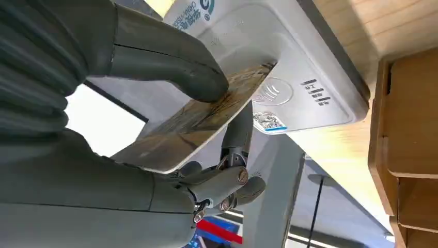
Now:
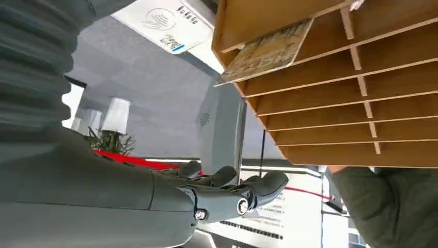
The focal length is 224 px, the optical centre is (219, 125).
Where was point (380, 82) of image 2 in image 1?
out of view
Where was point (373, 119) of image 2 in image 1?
out of view
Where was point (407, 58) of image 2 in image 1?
out of view
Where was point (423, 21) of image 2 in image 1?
out of view
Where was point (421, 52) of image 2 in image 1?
out of view
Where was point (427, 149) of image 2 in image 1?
out of view
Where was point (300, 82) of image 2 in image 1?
out of view
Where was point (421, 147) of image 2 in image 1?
out of view
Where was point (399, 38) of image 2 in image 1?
out of view
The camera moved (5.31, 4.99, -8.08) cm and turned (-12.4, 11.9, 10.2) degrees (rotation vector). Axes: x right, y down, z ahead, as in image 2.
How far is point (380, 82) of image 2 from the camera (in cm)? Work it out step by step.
Same point in image 1: out of view, so can't triangulate
Depth ≈ 16.9 cm
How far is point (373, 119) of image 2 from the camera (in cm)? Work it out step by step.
Same point in image 1: out of view, so can't triangulate
Depth ≈ 18.4 cm
